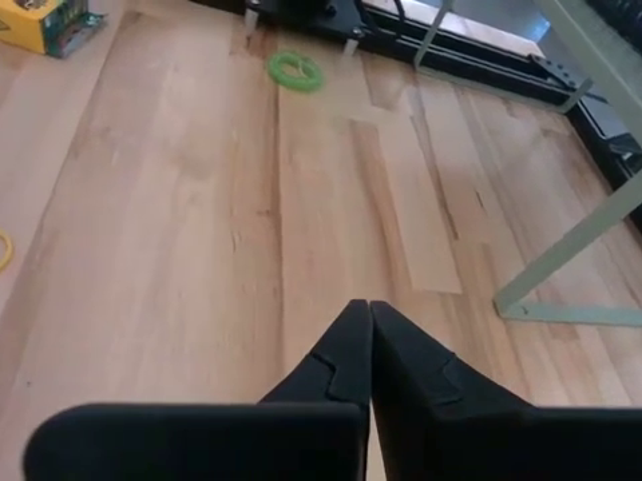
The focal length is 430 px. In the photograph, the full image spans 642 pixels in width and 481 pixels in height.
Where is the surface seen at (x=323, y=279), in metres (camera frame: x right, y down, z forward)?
(0.002, 0.026, 0.282)

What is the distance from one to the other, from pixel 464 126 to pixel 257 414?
0.474 m

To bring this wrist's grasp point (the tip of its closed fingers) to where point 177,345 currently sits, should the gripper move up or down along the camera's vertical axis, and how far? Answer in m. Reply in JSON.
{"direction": "down", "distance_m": 0.036}

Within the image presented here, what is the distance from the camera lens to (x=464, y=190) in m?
0.390

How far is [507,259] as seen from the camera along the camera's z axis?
13.85 inches

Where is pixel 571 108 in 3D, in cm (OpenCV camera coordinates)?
(32.8, -17.2, 55.4)

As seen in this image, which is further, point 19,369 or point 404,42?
point 404,42

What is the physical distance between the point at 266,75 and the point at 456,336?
27.9cm

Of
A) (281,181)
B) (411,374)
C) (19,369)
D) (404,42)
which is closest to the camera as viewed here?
(411,374)

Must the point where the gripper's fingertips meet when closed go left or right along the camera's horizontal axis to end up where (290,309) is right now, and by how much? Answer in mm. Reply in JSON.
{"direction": "left", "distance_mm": 32}

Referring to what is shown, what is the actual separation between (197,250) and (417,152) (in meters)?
0.230

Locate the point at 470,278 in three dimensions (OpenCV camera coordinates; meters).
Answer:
(0.113, 0.029, 0.325)

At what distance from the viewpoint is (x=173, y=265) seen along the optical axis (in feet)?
0.836

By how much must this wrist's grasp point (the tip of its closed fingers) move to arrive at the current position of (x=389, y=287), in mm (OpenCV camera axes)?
(33, 13, 187)

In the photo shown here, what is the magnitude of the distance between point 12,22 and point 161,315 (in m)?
0.245

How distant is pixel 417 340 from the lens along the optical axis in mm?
81

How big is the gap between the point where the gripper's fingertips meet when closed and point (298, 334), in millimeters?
151

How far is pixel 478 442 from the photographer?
44mm

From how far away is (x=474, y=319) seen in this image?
0.992 feet

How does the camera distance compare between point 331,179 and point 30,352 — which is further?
point 331,179

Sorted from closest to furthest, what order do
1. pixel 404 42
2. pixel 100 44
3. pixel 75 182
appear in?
pixel 75 182 → pixel 100 44 → pixel 404 42

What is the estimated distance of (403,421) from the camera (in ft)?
0.232

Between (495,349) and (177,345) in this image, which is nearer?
(177,345)

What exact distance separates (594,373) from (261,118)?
1.056 ft

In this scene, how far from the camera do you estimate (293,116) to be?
0.373 metres

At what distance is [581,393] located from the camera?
11.51 inches
